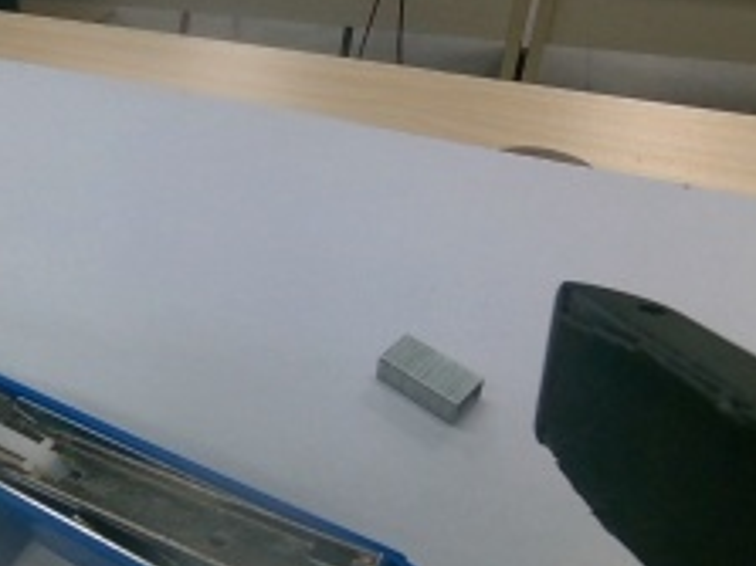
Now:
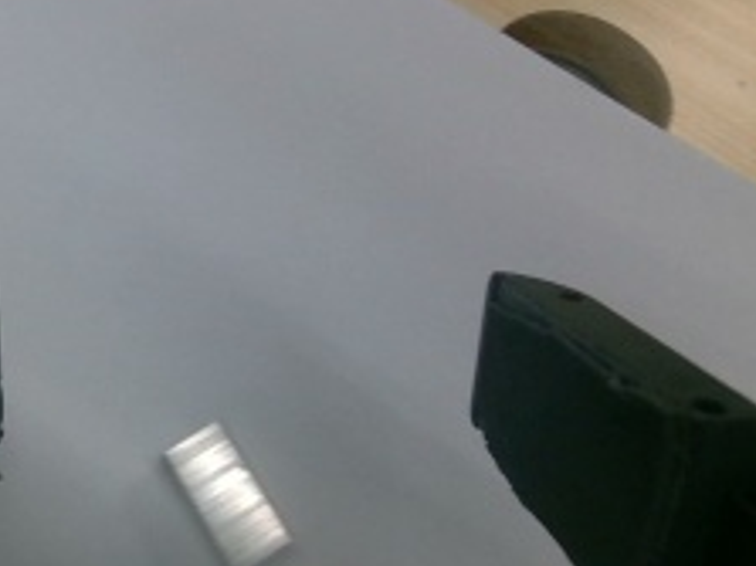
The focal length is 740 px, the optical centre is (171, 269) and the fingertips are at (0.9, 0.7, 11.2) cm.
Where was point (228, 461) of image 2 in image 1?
[424, 344]
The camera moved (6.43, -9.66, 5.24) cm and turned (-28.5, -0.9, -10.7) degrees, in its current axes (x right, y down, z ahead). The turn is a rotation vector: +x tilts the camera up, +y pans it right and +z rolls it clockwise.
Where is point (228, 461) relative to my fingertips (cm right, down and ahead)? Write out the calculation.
Same point in image 1: (424, 344)
Lens distortion: small
With the camera's turn undone = (424, 344) rotated by (28.5, 0.9, 10.7) degrees = (470, 14)
Parallax in y = 14 − 461 = -447 px
Pixels from centre = 14 − 269 = -255 px
Depth = (focal length × move down − pixels from centre × move ahead) ÷ parallax = (740 × (-9.66) − (-255) × 5.24) ÷ (-447) = (-7148.4 − (-1336.2)) ÷ (-447) = -5812.2 ÷ (-447) = 13.0 cm
Right of the camera = (x − centre x) × depth ÷ focal length = (228 − 171) × 13.0 ÷ 740 = 1.0 cm
Down from the camera = (y − centre y) × depth ÷ focal length = (461 − 269) × 13.0 ÷ 740 = 3.4 cm
Offset = (right, down, depth) − fingertips = (1.0, 3.4, 13.0) − (0.9, 0.7, 11.2) = (0.1, 2.7, 1.8) cm
Between the fingers? no
